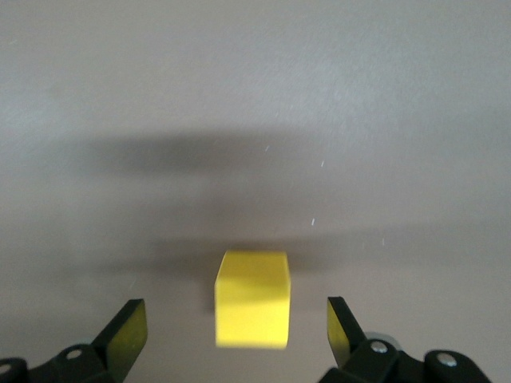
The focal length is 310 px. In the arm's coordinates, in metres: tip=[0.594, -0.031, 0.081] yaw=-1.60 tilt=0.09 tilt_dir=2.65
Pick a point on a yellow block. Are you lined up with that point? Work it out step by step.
Yellow block: at (252, 309)
Spot straight below the gripper: (247, 244)
Error right in the image ≈ 0.007 m
Error up in the image ≈ -0.027 m
Image right, in the arm's axes = (cos(yaw), sin(yaw)) = (cos(-1.60), sin(-1.60)) = (-0.029, -1.000)
Image up, in the arm's axes = (-sin(yaw), cos(yaw)) = (1.000, -0.029)
Move = error right * image right + error up * image up = 0.007 * (-0.029, -1.000) + (-0.027) * (1.000, -0.029) = (-0.027, -0.006) m
Goal = tip + move = (0.594, -0.031) + (-0.027, -0.006) = (0.567, -0.037) m
Distance to move = sqrt((-0.027)^2 + (-0.006)^2) = 0.028 m
Lined up (within 0.02 m)? 0.028 >= 0.02, so no
